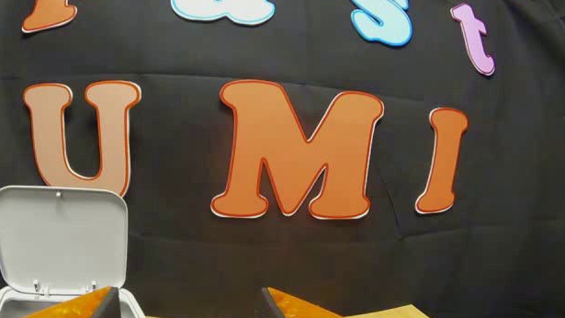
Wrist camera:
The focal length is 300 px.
Going by depth from the camera, is the lid near (60, 240) the nearer one relative to the spot at (421, 96)? Answer yes or no.
Answer: Yes.
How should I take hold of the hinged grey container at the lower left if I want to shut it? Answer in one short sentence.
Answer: Hold the raised lid by its top edge and swing it down gently so the hinges aren't strained.
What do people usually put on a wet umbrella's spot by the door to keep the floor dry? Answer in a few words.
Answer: A mat or umbrella stand
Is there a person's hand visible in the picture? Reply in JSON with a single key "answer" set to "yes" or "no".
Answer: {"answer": "no"}
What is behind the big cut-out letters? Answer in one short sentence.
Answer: The letters are in front of a dark, slightly creased sheet.
